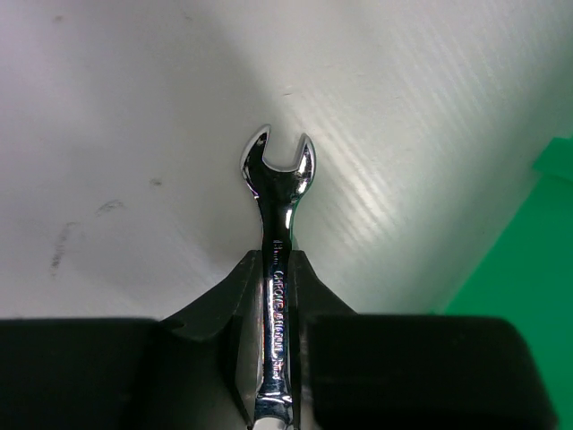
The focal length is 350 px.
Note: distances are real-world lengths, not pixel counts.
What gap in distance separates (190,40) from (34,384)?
0.397ft

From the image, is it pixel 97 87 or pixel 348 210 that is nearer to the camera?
pixel 97 87

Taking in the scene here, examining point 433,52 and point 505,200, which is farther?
point 505,200

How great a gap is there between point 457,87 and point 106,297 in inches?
6.76

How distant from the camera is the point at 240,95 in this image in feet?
0.427

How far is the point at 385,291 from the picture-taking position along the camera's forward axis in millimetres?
166

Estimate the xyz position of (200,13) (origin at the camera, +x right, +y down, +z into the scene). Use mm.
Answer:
(-30, -71, 120)

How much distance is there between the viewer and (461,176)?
0.149 metres

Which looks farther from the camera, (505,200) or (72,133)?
(505,200)

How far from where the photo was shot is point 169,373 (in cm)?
4.2

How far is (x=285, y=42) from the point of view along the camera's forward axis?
4.93 inches

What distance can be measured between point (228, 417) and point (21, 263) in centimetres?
12.5

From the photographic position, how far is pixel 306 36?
12.5 centimetres

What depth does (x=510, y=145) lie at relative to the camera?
0.479 feet

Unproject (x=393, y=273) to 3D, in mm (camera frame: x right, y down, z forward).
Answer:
(49, 25, 163)

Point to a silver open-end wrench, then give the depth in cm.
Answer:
(276, 215), 13.9 cm

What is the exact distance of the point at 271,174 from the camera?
5.27 inches

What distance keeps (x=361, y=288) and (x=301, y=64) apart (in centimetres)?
10.1
